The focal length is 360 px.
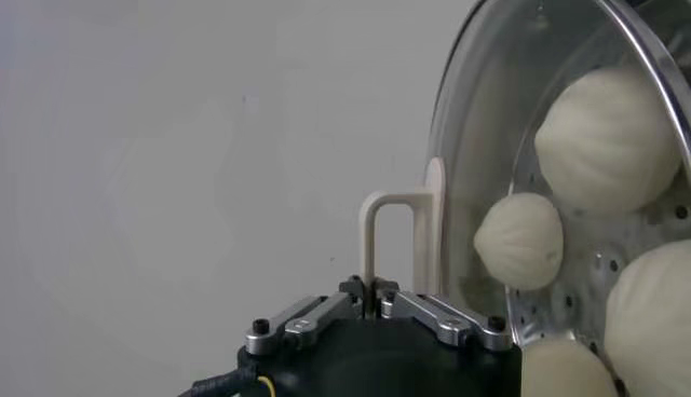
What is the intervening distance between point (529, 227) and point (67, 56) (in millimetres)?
632

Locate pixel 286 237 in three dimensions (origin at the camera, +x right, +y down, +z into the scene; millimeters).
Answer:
(-91, 53, 521)

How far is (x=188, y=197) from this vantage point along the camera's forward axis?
1.700ft

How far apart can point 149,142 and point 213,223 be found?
149 mm

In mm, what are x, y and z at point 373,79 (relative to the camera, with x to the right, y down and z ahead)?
(34, -174, 502)

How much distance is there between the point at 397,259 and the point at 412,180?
11.8 cm

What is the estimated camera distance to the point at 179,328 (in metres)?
0.535

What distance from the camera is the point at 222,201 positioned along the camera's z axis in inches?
20.37

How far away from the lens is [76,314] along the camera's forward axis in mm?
536

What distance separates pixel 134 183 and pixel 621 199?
56.9 cm

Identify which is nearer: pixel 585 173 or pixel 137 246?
pixel 585 173

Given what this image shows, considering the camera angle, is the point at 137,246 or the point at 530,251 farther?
the point at 137,246

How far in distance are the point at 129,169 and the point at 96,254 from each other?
13.8 centimetres

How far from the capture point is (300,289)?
52.8 centimetres

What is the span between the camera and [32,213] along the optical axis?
525 mm

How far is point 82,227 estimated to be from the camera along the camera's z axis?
525 mm

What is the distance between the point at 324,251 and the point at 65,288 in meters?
0.400

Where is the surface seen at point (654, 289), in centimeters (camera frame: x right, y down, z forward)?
(11.7, 3.4, 13.5)

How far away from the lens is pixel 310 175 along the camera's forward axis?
513 mm

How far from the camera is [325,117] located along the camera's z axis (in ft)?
1.661

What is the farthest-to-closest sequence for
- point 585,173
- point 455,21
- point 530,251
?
point 455,21 > point 530,251 > point 585,173

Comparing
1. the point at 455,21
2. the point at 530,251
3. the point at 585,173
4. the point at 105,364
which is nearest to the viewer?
the point at 585,173
